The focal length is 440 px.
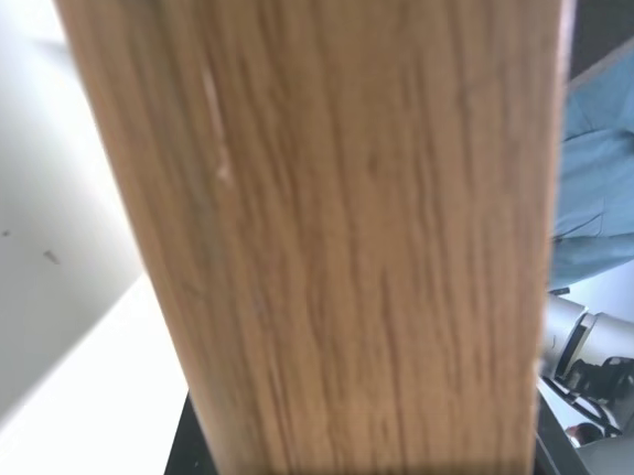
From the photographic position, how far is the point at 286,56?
0.04 m

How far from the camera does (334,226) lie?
0.05 metres

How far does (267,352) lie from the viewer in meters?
0.06

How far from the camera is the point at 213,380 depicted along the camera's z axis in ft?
0.19

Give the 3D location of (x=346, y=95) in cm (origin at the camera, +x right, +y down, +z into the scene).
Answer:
(0.3, -1.4, 4.4)

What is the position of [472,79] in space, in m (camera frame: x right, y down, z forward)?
(0.015, -0.016, 0.044)

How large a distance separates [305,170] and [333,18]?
0.01 metres

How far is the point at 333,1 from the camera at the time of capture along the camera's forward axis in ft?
0.14

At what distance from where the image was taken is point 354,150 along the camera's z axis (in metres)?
0.05

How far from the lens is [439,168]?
0.05 metres

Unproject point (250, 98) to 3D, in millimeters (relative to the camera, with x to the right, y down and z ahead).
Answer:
(-7, -14, 44)

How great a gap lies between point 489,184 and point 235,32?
0.03 metres

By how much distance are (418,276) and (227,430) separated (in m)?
0.03

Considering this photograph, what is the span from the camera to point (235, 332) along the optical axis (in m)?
0.06

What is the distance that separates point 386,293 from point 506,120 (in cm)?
2.3

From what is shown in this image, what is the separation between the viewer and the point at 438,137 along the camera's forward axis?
0.04 meters
